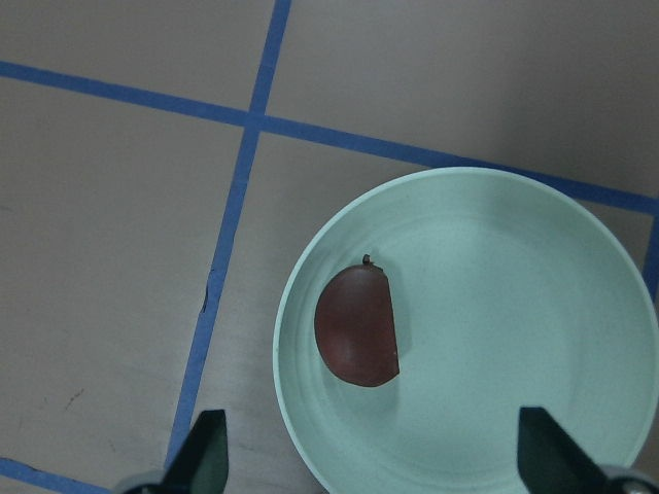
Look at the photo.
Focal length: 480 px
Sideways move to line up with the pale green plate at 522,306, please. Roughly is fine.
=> 9 centimetres right
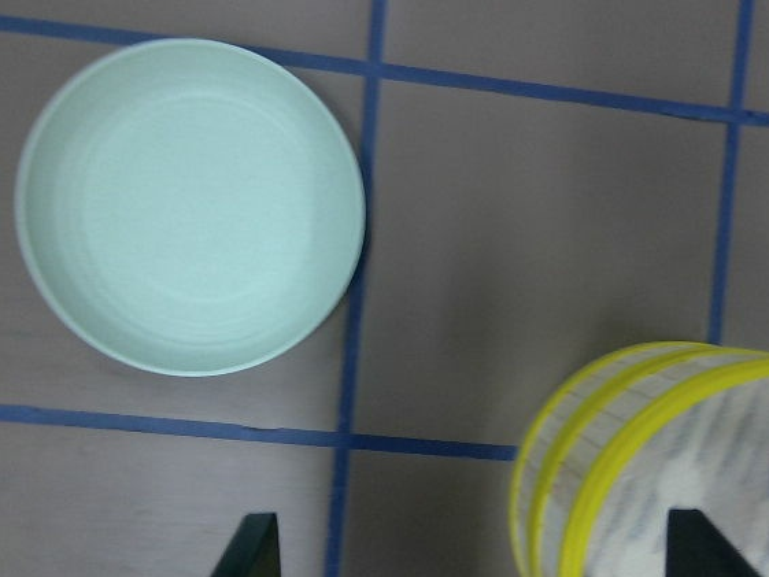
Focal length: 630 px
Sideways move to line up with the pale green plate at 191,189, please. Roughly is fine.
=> 16 centimetres left
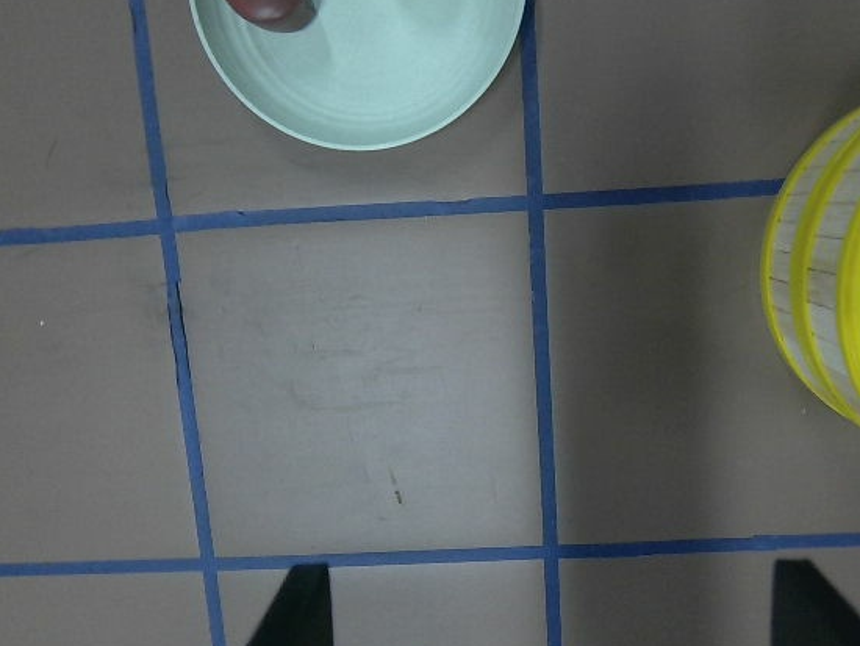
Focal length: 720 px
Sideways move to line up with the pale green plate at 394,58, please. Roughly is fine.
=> 7 centimetres left
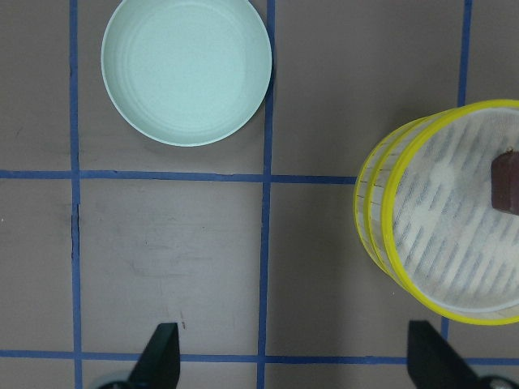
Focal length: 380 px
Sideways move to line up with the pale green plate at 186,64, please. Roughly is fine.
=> 10 centimetres left
